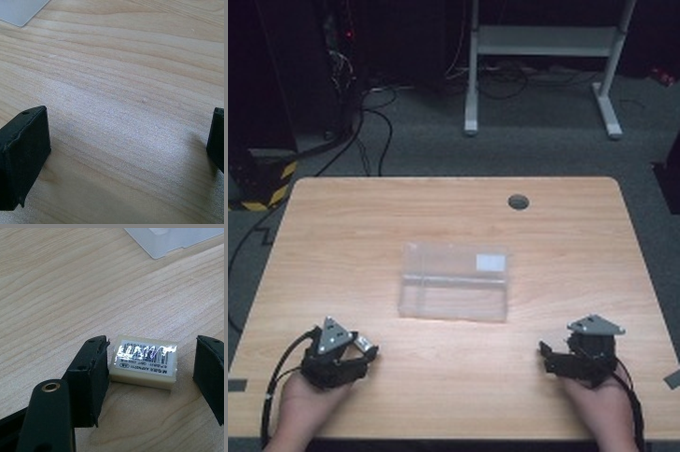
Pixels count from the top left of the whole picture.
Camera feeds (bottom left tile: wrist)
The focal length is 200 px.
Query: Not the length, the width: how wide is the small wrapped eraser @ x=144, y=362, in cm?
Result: about 3.2 cm
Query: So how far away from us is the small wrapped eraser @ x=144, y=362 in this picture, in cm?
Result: about 10.1 cm
